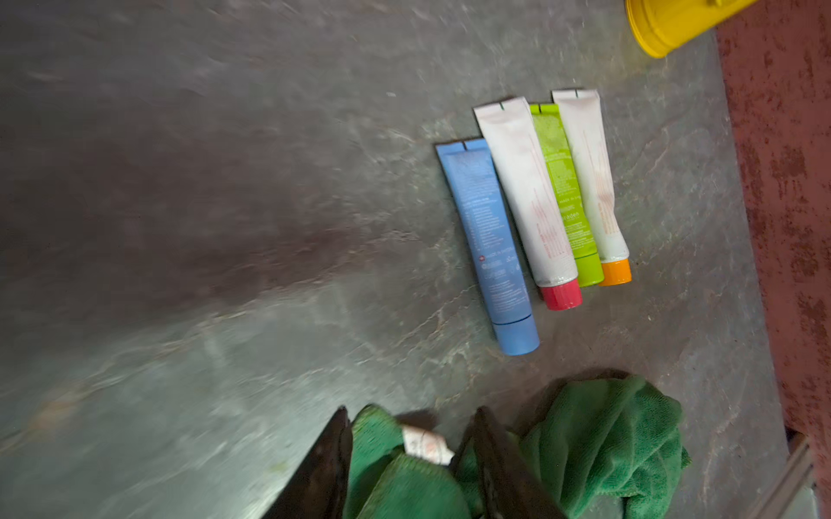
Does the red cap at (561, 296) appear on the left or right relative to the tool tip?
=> Right.
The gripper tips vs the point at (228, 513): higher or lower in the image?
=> Higher.
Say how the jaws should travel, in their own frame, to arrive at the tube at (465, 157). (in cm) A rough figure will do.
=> Right: 4 centimetres / up: 5 centimetres / forward: 16 centimetres.
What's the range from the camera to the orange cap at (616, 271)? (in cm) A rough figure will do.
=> Approx. 25 centimetres.
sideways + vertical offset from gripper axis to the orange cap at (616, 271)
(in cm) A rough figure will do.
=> Right: 18 centimetres / down: 4 centimetres.
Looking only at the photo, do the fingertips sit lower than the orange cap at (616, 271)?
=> Yes.
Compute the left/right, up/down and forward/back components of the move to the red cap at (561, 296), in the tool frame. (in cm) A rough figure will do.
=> Right: 11 centimetres / down: 4 centimetres / forward: 13 centimetres.
